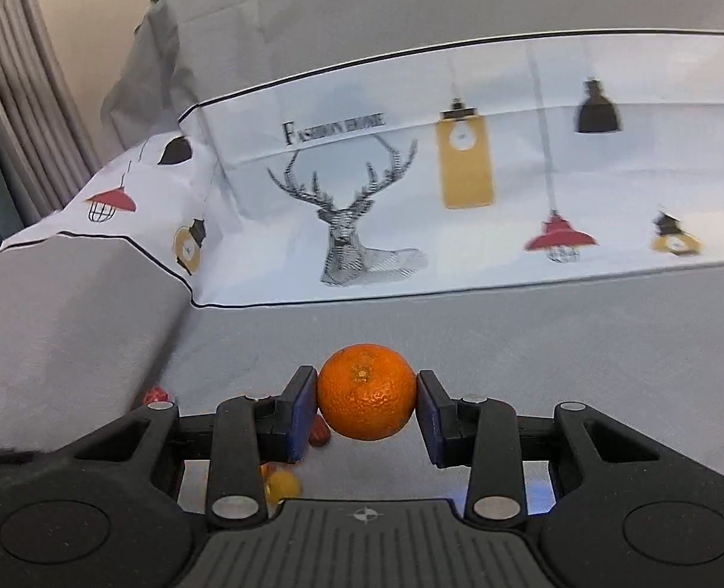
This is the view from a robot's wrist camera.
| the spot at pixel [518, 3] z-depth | 410 mm |
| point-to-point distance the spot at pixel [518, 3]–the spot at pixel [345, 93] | 241 mm |
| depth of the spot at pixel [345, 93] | 507 mm |
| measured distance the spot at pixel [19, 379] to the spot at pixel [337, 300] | 342 mm |
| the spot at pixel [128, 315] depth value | 421 mm |
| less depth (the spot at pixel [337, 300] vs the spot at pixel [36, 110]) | the spot at pixel [337, 300] |
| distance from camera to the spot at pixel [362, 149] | 536 mm |
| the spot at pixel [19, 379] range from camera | 302 mm |
